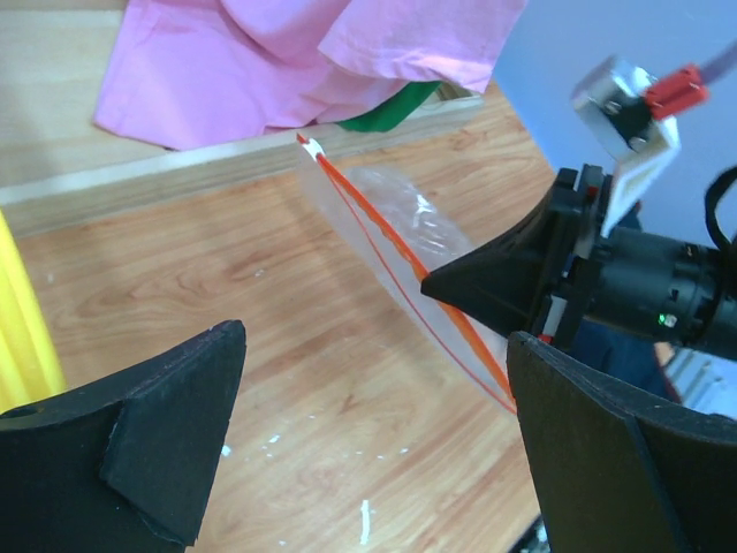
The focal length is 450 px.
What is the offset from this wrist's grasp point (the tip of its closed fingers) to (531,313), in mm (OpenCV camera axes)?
(92, 1, 112)

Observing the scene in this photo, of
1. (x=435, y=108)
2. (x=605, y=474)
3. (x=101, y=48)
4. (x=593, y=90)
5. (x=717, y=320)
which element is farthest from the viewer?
(x=435, y=108)

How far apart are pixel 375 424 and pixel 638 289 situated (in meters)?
0.272

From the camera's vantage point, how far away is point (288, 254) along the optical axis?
449 millimetres

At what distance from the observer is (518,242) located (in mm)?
251

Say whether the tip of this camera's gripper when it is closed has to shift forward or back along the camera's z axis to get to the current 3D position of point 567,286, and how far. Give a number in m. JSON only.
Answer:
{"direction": "forward", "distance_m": 0.085}

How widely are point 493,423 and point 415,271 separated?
0.830 feet

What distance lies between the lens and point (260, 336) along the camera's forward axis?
405mm

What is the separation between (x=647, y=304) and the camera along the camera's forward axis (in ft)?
0.734

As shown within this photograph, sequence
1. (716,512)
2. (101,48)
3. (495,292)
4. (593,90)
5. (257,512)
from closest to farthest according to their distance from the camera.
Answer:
(716,512), (593,90), (495,292), (257,512), (101,48)

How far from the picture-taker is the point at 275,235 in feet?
1.480

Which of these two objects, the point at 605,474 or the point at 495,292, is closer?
the point at 605,474

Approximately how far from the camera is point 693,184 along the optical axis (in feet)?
2.062

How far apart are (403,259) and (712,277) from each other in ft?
0.576

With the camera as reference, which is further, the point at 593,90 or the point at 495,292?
the point at 495,292

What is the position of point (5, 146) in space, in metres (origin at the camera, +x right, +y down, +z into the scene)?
(-0.303, -0.109, 0.364)

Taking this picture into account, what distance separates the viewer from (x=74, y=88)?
40.8 cm

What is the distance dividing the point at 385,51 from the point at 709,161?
21.51 inches

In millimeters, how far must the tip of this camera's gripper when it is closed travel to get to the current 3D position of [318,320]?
293

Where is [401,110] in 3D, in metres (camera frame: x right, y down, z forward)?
(0.025, -0.165, 0.435)

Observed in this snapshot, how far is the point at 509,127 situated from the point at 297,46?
0.379 meters

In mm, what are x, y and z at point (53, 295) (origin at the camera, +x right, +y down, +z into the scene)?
(-249, 12, 344)

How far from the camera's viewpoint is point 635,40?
0.626 meters

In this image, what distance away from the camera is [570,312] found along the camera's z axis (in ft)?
0.777

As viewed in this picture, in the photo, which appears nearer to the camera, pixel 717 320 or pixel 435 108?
pixel 717 320

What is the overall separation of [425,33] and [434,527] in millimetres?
405

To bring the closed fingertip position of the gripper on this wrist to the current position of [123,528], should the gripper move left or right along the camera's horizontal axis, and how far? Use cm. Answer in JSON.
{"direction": "left", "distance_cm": 4.6}
